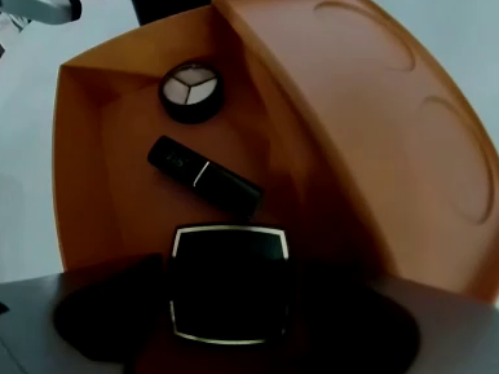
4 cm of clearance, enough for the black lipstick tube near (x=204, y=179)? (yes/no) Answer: yes
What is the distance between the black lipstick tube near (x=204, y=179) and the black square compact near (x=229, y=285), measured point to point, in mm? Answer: Measured point to point, the black lipstick tube near (x=204, y=179) and the black square compact near (x=229, y=285) are 59 mm apart.
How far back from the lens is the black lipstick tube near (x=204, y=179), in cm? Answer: The black lipstick tube near (x=204, y=179) has a depth from the camera of 11 cm.
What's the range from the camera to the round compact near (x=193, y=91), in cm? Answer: The z-distance from the camera to the round compact near (x=193, y=91) is 14 cm.
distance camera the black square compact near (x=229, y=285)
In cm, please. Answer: Along the camera's viewing axis, the black square compact near (x=229, y=285) is 9 cm out.
